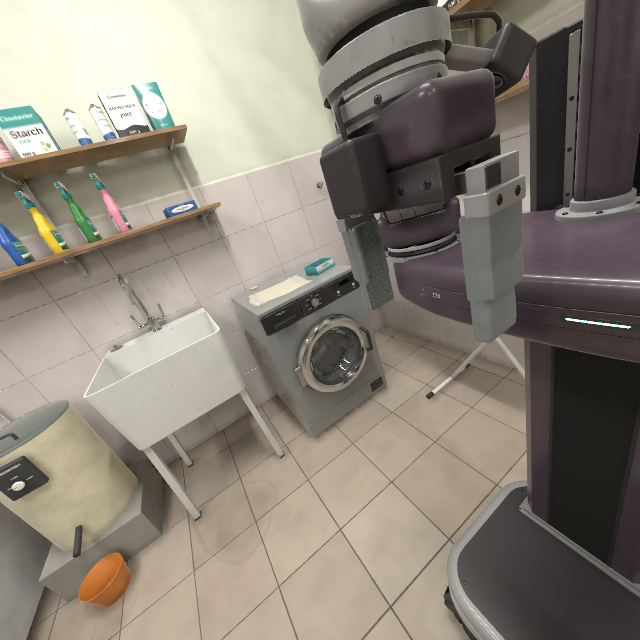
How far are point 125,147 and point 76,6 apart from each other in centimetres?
61.5

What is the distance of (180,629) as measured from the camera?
1038 millimetres

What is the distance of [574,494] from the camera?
64.6 centimetres

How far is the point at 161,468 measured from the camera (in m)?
1.274

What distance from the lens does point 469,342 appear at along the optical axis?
5.960ft

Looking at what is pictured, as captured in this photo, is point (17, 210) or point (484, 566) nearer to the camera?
point (484, 566)

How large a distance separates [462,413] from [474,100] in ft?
5.337

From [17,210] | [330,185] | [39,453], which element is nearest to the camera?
[330,185]

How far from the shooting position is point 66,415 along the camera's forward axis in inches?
48.79

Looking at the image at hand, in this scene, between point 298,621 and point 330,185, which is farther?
point 298,621

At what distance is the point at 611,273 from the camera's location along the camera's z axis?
0.757ft

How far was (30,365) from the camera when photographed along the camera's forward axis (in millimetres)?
1401

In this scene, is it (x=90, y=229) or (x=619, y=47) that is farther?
(x=90, y=229)

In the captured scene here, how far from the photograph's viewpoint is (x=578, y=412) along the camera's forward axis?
546 millimetres

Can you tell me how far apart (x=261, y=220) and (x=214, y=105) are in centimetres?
64.9

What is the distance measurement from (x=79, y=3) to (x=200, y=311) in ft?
4.831

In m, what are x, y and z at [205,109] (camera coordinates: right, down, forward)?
(-0.640, -1.177, 1.544)

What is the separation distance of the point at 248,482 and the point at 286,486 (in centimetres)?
24.3

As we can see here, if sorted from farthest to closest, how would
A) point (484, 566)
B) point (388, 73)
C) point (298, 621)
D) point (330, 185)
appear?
point (298, 621) → point (484, 566) → point (330, 185) → point (388, 73)

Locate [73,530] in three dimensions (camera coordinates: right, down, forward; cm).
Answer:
(-109.2, 93.3, 122.4)

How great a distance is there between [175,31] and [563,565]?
8.518 ft

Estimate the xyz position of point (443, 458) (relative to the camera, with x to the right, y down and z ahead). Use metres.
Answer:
(0.578, 0.648, 1.292)

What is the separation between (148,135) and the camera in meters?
1.267
